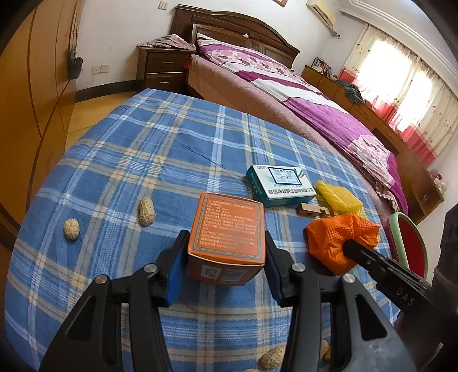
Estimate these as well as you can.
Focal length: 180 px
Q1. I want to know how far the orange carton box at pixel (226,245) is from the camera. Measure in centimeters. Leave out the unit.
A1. 9

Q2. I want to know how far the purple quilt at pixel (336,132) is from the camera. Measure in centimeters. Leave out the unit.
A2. 73

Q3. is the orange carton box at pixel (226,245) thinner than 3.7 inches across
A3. yep

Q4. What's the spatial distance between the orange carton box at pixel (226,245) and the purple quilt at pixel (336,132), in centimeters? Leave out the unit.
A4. 90

